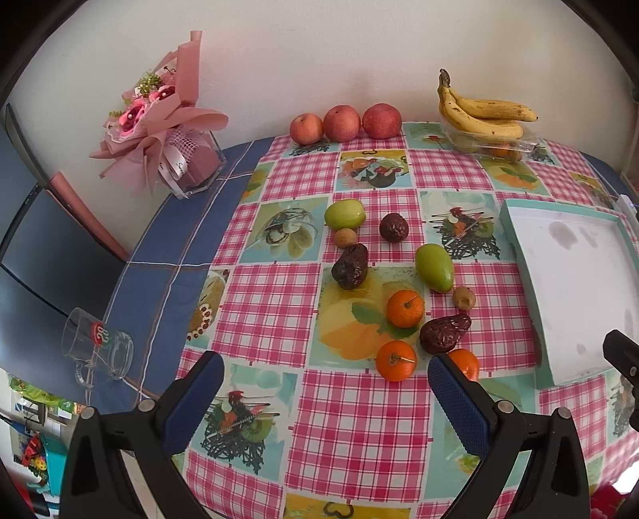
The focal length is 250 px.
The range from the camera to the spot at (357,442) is 7.3in.
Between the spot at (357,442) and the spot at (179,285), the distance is 13.0in.
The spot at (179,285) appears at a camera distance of 13.4in.
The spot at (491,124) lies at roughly 10.9in from the camera.
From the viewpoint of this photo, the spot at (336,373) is 8.9in away.
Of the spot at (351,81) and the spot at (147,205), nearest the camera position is the spot at (351,81).
